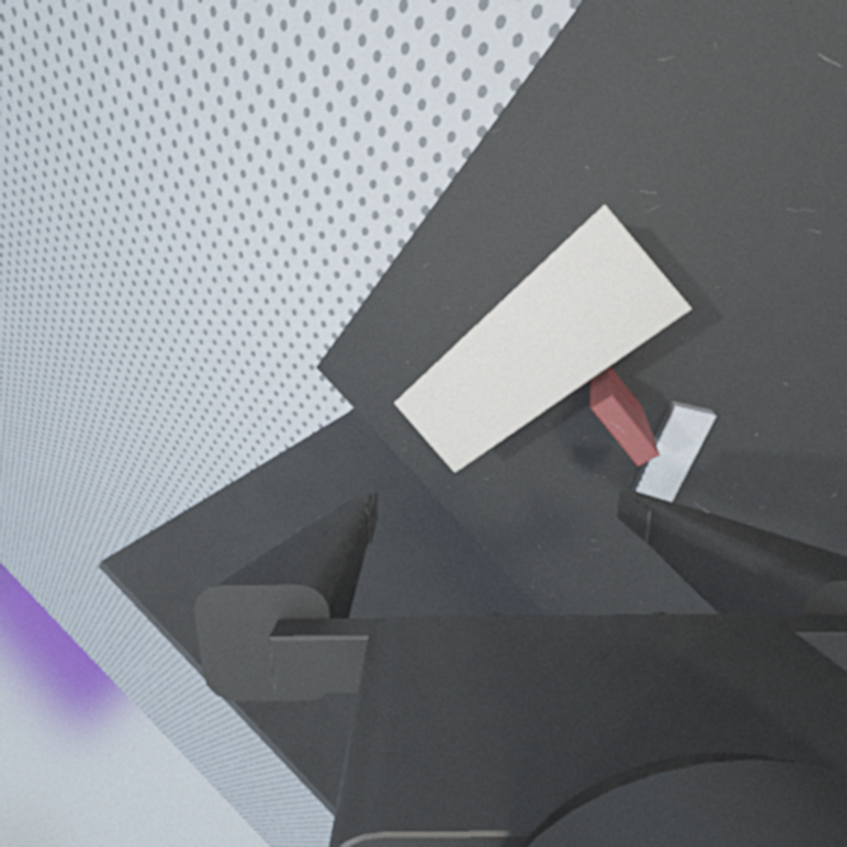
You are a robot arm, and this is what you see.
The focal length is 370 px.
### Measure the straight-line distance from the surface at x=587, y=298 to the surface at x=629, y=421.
8 centimetres.

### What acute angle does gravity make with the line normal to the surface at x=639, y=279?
0 degrees.

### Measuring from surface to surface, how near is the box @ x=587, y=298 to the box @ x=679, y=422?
7 centimetres.

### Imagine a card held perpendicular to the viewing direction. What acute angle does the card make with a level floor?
31 degrees.

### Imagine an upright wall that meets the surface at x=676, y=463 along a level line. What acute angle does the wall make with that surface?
90 degrees.

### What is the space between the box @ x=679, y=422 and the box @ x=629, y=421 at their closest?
2 centimetres.

